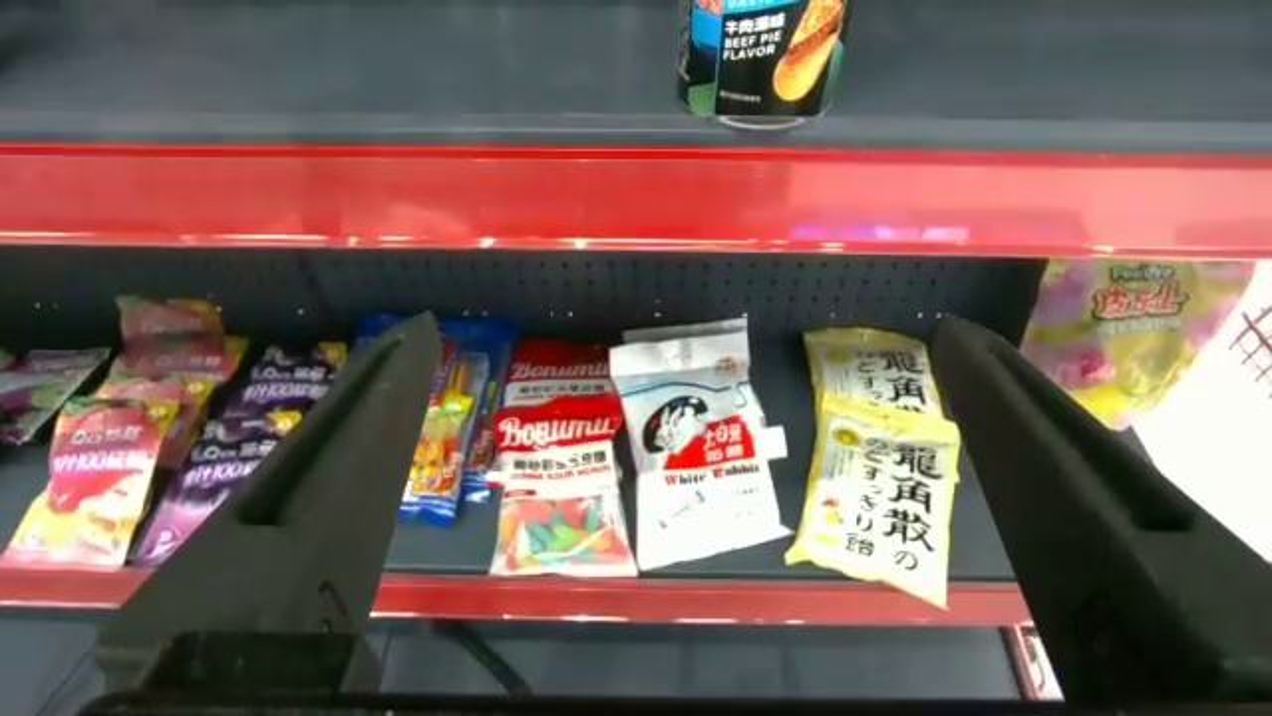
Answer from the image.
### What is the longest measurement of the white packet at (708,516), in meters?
0.210 meters

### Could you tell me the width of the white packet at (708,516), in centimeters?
12.6 centimeters

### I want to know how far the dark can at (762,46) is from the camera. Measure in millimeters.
234 millimeters

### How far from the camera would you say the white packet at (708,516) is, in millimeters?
587 millimeters

